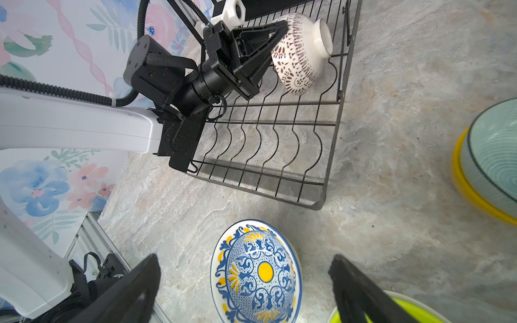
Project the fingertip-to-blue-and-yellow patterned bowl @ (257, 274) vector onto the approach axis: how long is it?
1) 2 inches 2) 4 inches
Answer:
2) 4 inches
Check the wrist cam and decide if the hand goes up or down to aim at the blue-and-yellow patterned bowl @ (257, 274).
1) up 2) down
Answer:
2) down
